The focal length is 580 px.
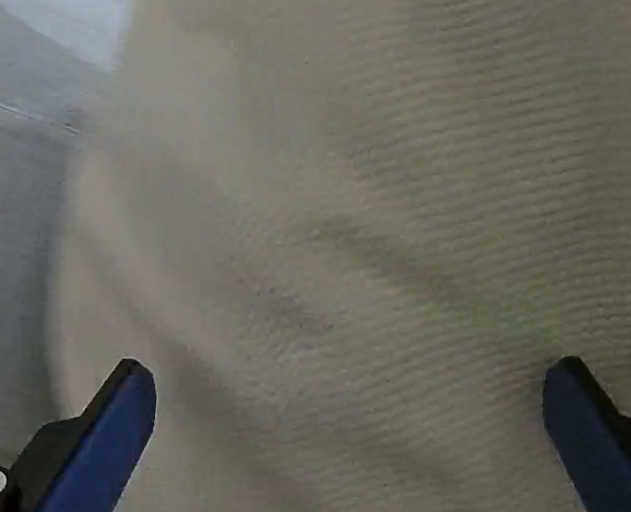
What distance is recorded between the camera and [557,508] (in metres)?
0.102

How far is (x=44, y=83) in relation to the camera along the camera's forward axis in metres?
0.246

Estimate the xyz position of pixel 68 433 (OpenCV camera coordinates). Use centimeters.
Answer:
(-4.1, 3.0, 8.7)

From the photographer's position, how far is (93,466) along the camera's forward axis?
87mm

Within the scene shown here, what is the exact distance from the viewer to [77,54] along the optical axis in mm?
263

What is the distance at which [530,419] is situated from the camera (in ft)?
0.338

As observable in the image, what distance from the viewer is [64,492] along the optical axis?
0.249 ft

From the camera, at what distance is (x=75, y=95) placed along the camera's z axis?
0.254 meters

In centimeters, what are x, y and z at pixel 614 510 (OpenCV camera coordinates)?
(4.7, 4.2, 7.7)

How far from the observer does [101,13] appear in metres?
0.280

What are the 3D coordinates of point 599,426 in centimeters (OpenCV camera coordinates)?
(4.6, 2.9, 8.3)

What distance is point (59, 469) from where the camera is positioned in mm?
78
